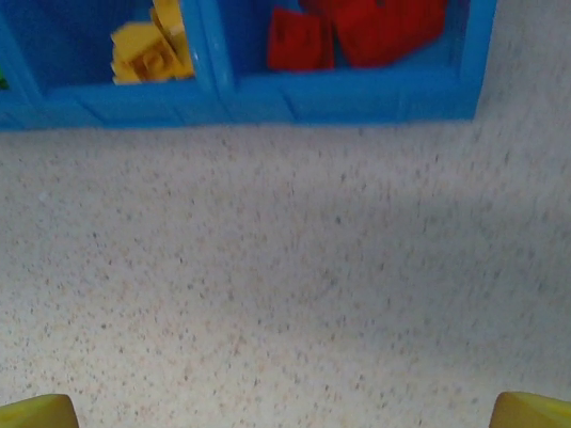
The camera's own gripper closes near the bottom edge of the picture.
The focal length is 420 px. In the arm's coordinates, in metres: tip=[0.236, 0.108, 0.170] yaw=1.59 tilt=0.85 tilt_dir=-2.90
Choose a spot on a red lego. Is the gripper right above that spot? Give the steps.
Red lego: at (301, 37)
Where the gripper would land: (350, 416)
Offset right in the picture ≈ -0.011 m
Offset up in the picture ≈ 0.230 m
Picture right, in the arm's axes = (cos(yaw), sin(yaw)) = (cos(1.59), sin(1.59)) = (-0.019, 1.000)
Picture up, in the arm's axes = (-sin(yaw), cos(yaw)) = (-1.000, -0.019)
Move = offset right · picture right + offset up · picture up = -0.011 · (-0.019, 1.000) + 0.230 · (-1.000, -0.019) = (-0.230, -0.015) m
New position = tip + move = (0.236, 0.108) + (-0.230, -0.015) = (0.006, 0.093) m
Length of the move = √((-0.230)² + (-0.015)²) = 0.230 m
Lined up (within 0.02 m)? 0.230 ≥ 0.02, so no
